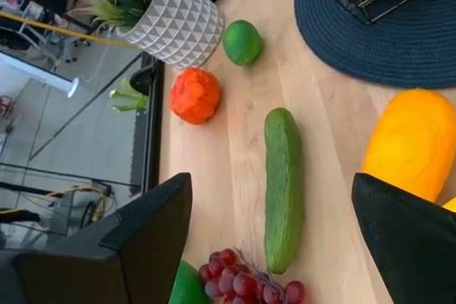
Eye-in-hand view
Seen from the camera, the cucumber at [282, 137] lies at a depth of 31cm.
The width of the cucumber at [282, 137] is 3cm.
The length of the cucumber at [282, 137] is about 16cm.
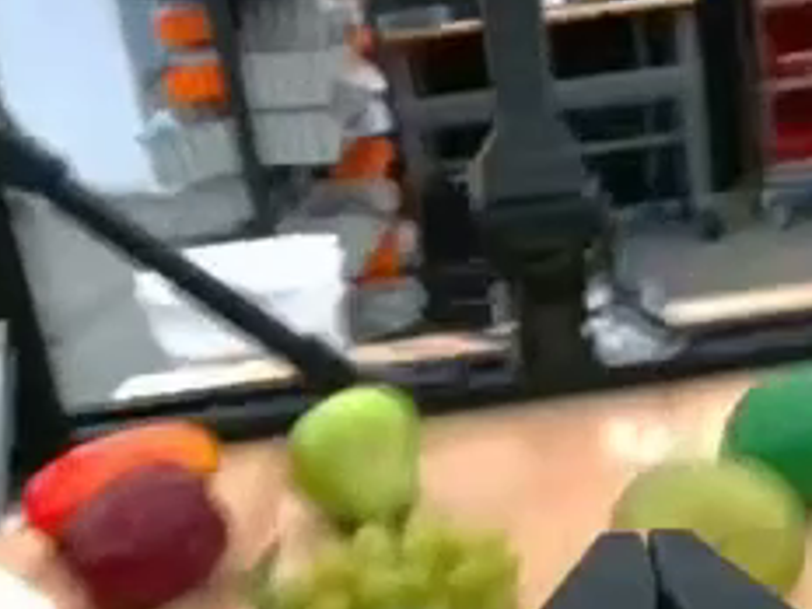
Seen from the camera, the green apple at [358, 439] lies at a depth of 60cm.
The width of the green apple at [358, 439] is 7cm.
